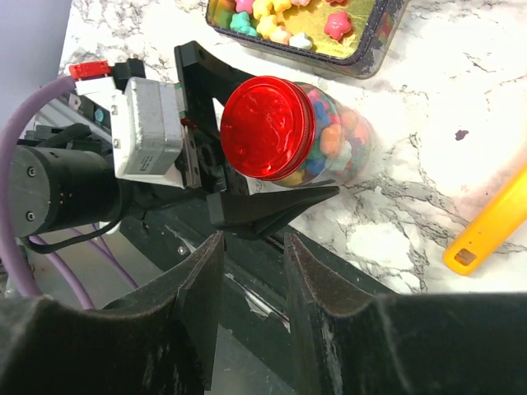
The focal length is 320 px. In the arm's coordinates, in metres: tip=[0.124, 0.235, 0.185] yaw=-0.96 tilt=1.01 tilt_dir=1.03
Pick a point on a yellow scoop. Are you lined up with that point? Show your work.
Yellow scoop: pixel (504, 214)
Going straight down, the gripper lands at: (365, 222)
Offset right in the image ~ 0.101 m
Offset up in the image ~ 0.009 m
Image right, in the arm's axes = (cos(yaw), sin(yaw)) = (cos(-0.96), sin(-0.96)) = (0.574, -0.819)
Image up, in the arm's axes = (-sin(yaw), cos(yaw)) = (0.819, 0.574)
Move = offset right * image right + offset up * image up = 0.101 * (0.574, -0.819) + 0.009 * (0.819, 0.574) = (0.065, -0.078) m
New position = tip + move = (0.124, 0.235) + (0.065, -0.078) = (0.189, 0.157) m
Distance to move = sqrt(0.065**2 + (-0.078)**2) = 0.102 m
Lined up (within 0.02 m)? 0.102 >= 0.02, so no
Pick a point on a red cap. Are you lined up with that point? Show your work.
Red cap: pixel (268, 119)
Going straight down, the gripper lands at: (365, 222)
Offset right in the image ~ -0.015 m
Offset up in the image ~ 0.067 m
Image right, in the arm's axes = (cos(yaw), sin(yaw)) = (cos(-0.96), sin(-0.96)) = (0.574, -0.819)
Image up, in the arm's axes = (-sin(yaw), cos(yaw)) = (0.819, 0.574)
Move = offset right * image right + offset up * image up = -0.015 * (0.574, -0.819) + 0.067 * (0.819, 0.574) = (0.046, 0.051) m
New position = tip + move = (0.124, 0.235) + (0.046, 0.051) = (0.170, 0.286) m
Distance to move = sqrt(0.046**2 + 0.051**2) = 0.069 m
Lined up (within 0.02 m)? 0.069 >= 0.02, so no
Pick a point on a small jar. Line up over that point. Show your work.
Small jar: pixel (288, 135)
Going straight down, the gripper lands at: (365, 222)
Offset right in the image ~ -0.002 m
Offset up in the image ~ 0.056 m
Image right, in the arm's axes = (cos(yaw), sin(yaw)) = (cos(-0.96), sin(-0.96)) = (0.574, -0.819)
Image up, in the arm's axes = (-sin(yaw), cos(yaw)) = (0.819, 0.574)
Move = offset right * image right + offset up * image up = -0.002 * (0.574, -0.819) + 0.056 * (0.819, 0.574) = (0.045, 0.034) m
New position = tip + move = (0.124, 0.235) + (0.045, 0.034) = (0.169, 0.269) m
Distance to move = sqrt(0.045**2 + 0.034**2) = 0.056 m
Lined up to begin with (within 0.02 m)? 0.056 >= 0.02, so no
